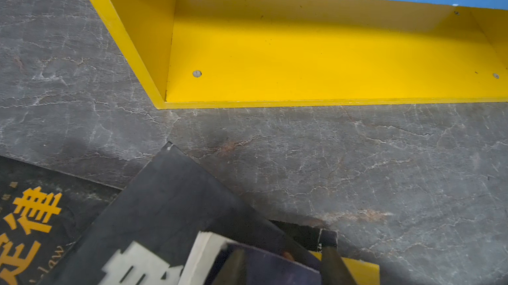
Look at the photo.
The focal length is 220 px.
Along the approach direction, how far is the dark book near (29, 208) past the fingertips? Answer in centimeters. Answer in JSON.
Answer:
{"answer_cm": 5.8}
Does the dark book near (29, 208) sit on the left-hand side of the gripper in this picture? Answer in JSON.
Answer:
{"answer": true}
